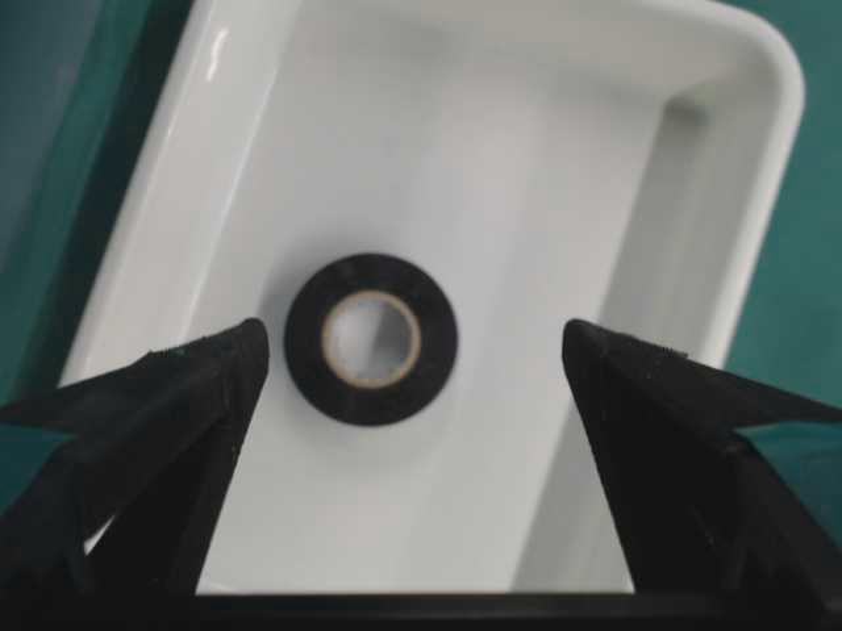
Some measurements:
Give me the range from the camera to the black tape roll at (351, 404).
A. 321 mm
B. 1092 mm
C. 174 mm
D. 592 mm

A

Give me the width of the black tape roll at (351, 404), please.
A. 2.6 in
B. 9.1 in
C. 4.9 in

A

